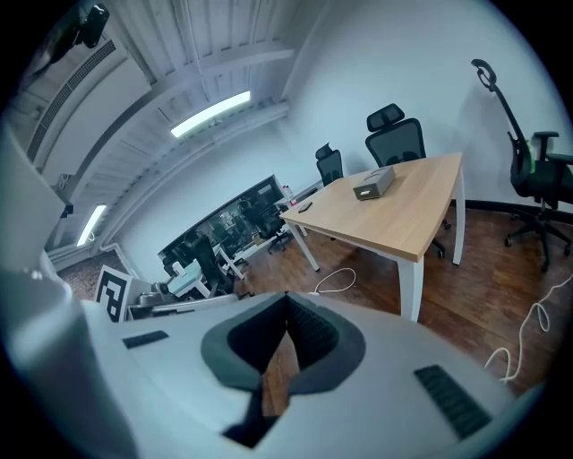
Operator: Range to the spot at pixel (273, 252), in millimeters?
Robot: 2575
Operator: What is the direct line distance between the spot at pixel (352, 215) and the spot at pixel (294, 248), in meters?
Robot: 1.805
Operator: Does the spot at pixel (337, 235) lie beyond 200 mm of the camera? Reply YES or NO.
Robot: YES
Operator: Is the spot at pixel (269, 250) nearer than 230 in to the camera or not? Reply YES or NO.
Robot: YES
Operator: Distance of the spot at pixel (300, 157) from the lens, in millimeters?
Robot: 3018
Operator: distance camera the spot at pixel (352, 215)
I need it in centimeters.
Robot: 49.9
